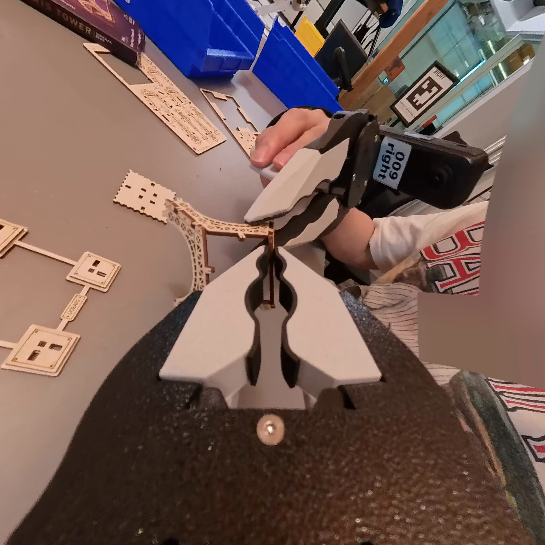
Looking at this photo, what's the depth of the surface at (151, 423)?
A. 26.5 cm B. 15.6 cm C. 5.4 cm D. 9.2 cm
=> C
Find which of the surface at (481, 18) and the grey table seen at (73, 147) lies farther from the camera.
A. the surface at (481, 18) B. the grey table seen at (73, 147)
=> A
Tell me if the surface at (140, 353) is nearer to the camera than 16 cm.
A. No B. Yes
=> B
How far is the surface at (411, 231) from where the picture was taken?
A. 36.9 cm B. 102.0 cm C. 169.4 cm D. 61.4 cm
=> A
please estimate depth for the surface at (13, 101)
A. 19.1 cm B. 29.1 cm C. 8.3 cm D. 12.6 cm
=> A
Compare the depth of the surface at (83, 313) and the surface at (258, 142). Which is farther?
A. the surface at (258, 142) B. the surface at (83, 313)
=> A
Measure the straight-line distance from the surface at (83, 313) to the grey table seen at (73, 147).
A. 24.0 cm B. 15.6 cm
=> B
